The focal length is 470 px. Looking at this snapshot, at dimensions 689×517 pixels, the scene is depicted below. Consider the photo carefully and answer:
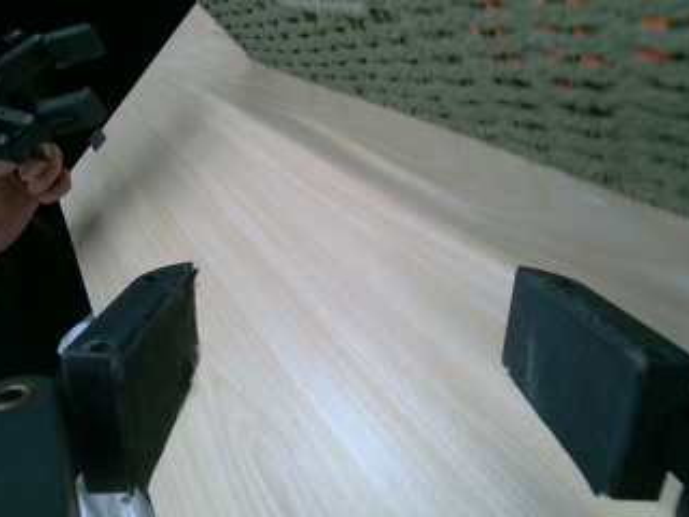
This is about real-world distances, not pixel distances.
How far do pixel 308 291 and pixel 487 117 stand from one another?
118 mm

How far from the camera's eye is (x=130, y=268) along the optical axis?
36.9 cm

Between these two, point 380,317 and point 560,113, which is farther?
point 380,317

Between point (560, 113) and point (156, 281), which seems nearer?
point (156, 281)

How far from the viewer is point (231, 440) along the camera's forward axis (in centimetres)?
23.2

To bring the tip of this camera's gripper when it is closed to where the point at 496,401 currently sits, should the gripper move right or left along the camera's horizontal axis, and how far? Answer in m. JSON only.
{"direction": "right", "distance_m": 0.054}

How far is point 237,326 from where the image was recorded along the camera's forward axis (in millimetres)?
265

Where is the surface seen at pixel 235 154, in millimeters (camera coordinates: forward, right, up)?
(350, -83, 79)

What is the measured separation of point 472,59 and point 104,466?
16.5 centimetres

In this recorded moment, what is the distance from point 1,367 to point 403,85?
1.649 ft

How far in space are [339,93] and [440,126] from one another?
9.2 centimetres

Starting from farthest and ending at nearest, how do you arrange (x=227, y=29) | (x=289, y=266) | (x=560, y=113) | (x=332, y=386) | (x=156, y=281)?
(x=227, y=29) → (x=289, y=266) → (x=332, y=386) → (x=560, y=113) → (x=156, y=281)

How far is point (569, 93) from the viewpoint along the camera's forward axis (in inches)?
5.84

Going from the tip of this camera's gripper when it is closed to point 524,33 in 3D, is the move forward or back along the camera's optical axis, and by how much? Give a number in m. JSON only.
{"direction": "forward", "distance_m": 0.027}

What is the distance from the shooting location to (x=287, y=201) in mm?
288

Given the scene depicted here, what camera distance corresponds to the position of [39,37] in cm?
35.3

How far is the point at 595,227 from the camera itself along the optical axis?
0.586ft

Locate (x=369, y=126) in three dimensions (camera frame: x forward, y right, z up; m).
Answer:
(0.274, 0.014, 0.077)

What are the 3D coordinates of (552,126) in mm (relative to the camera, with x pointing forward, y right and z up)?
(170, 72, 46)

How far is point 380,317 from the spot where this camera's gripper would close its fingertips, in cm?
10.5

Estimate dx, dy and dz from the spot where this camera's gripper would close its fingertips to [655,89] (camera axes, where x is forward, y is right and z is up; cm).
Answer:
(1.2, 7.9, 4.9)

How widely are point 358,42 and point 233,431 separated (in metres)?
0.201

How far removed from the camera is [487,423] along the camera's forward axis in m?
0.170

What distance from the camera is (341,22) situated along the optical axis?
21.7cm

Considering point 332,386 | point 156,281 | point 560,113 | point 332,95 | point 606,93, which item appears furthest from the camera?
point 332,95

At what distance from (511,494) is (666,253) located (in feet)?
0.309

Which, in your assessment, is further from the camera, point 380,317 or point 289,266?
point 289,266
